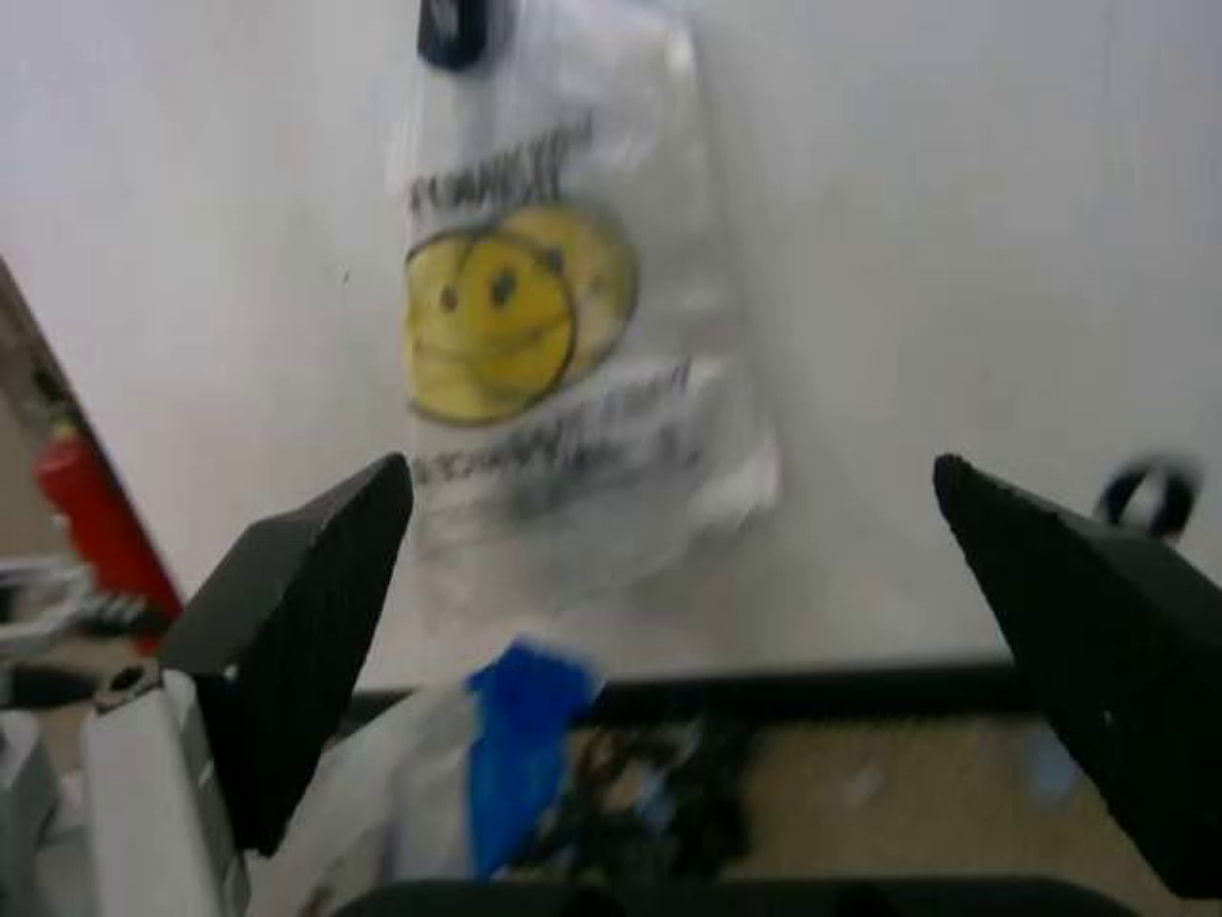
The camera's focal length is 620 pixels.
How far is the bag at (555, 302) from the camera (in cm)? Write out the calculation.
True span ≈ 24.7 cm
Edge pixels: (407, 309), (734, 294)
Span in pixels = √((734 − 407)² + (309 − 294)²) = 327 px
Distance = focal length × true span / span in pixels = 620 × 24.7 / 327 = 46.8 cm
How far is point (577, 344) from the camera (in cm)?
49.8
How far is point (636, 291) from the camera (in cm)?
48.8
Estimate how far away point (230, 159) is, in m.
0.622
